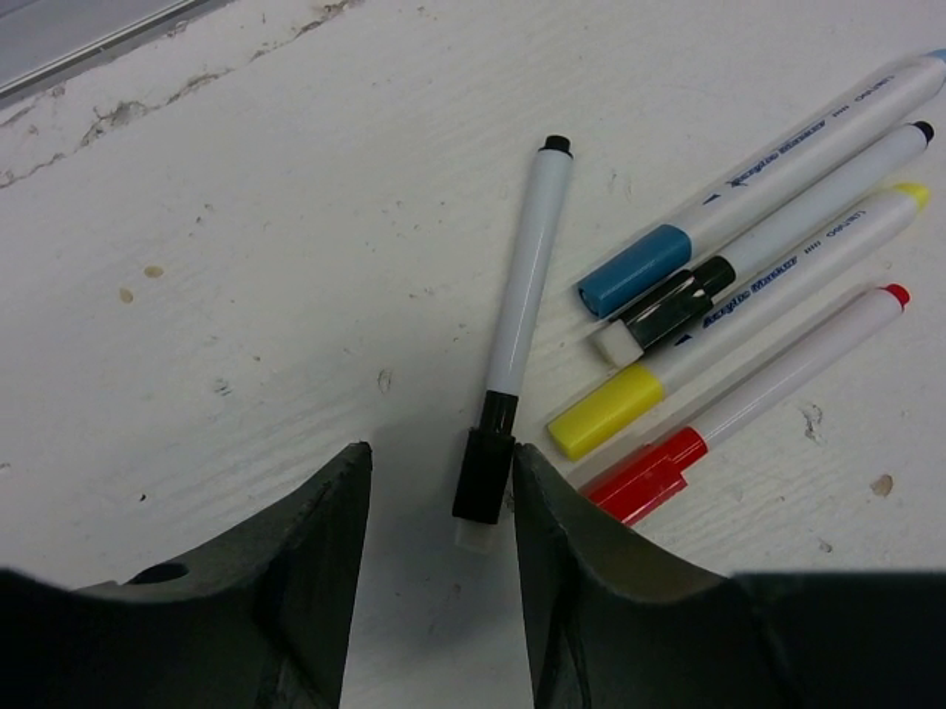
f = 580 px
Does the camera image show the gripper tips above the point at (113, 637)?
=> Yes.
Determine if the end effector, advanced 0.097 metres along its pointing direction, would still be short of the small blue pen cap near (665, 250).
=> No.
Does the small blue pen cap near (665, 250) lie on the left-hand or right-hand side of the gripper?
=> Hmm, right.
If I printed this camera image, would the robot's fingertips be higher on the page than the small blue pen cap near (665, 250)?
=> No.
